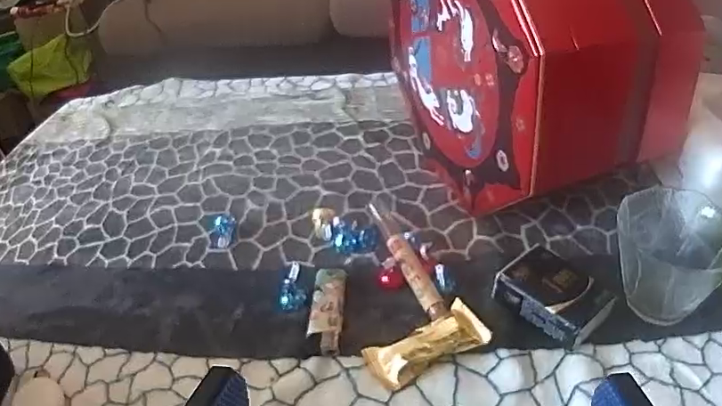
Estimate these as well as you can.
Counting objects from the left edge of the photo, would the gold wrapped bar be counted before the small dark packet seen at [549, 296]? yes
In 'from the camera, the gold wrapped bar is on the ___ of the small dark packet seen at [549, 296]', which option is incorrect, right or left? right
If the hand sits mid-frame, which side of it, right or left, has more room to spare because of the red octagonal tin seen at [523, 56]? left
